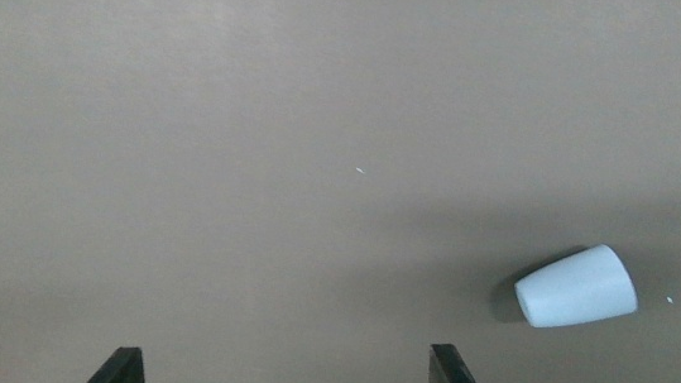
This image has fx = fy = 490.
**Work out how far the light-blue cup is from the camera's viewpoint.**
529 millimeters.

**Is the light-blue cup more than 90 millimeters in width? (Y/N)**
N.

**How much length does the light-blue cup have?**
116 millimeters.

